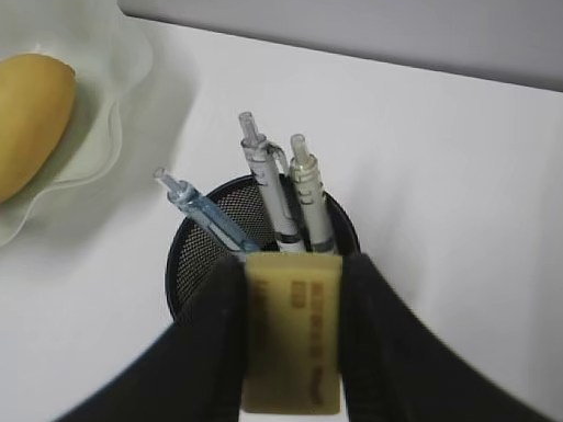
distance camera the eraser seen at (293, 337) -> The eraser seen at (293, 337) sits about 105 millimetres away.
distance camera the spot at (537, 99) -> The spot at (537, 99) sits about 321 millimetres away.
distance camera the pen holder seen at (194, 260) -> The pen holder seen at (194, 260) sits about 240 millimetres away.
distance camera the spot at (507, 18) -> The spot at (507, 18) sits about 287 millimetres away.
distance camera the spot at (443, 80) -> The spot at (443, 80) sits about 339 millimetres away.
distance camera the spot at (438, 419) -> The spot at (438, 419) sits about 64 millimetres away.
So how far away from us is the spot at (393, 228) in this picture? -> It's 307 millimetres away.
